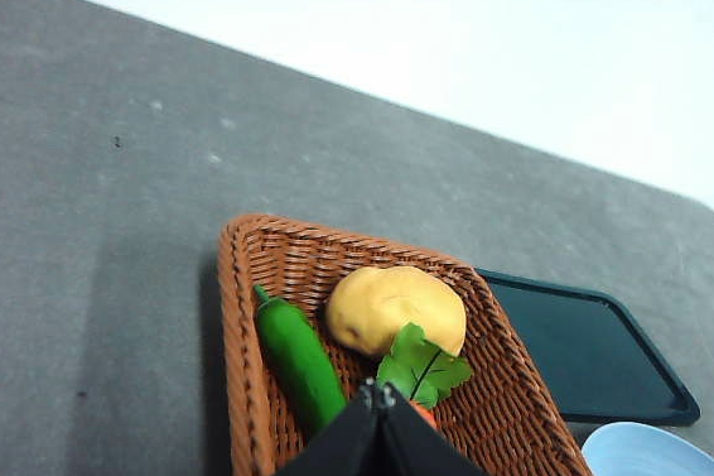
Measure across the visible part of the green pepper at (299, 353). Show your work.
Actual size ≈ 3.2 cm
Edge pixels: (271, 367), (321, 343)
Size in pixels = √((321 − 271)² + (367 − 343)²) = 55 px
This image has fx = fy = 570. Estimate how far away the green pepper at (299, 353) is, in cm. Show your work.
Distance = focal length × actual size / size in pixels = 570 × 3.2 / 55 = 33.2 cm
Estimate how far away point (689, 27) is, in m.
0.846
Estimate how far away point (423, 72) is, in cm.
79.1
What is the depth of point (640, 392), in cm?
51.4
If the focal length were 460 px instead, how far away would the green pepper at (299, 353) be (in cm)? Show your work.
Distance = focal length × actual size / size in pixels = 460 × 3.2 / 55 = 26.8 cm
